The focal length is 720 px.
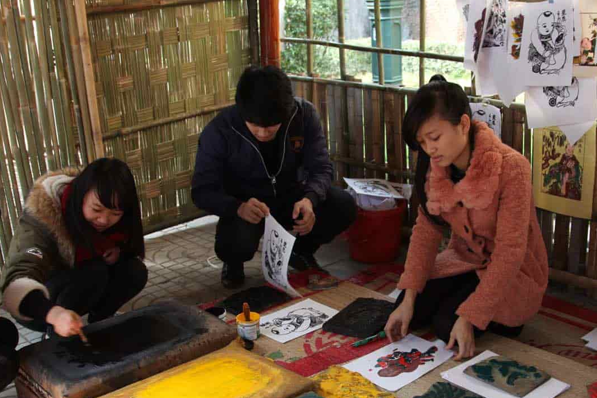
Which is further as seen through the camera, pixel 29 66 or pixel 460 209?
pixel 29 66

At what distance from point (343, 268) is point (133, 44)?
4.94 ft

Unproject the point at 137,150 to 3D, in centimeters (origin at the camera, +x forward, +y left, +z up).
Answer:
(384, 82, 24)

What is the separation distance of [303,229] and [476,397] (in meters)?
1.31

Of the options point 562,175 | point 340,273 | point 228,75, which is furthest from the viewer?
point 228,75

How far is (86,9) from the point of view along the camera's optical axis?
3505 mm

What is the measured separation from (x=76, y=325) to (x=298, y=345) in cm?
77

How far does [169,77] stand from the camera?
12.8 ft

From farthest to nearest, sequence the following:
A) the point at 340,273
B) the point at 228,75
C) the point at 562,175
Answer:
the point at 228,75 > the point at 340,273 > the point at 562,175

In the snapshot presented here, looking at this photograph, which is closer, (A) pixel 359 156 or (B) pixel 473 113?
(B) pixel 473 113

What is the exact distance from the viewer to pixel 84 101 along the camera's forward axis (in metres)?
3.45

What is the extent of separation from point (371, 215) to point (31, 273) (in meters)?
1.54

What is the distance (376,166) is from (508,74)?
1.01 meters

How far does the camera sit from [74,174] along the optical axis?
2.79 m

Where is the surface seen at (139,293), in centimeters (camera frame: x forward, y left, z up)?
(332, 71, -43)

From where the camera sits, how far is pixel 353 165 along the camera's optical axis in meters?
3.94

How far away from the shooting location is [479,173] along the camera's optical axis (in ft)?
7.90

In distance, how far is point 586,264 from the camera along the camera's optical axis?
294 centimetres

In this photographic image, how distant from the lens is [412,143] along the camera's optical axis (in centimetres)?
235

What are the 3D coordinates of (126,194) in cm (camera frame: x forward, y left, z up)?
(254, 58, 1)

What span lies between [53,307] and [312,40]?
2.21 m

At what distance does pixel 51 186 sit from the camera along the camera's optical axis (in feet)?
8.73
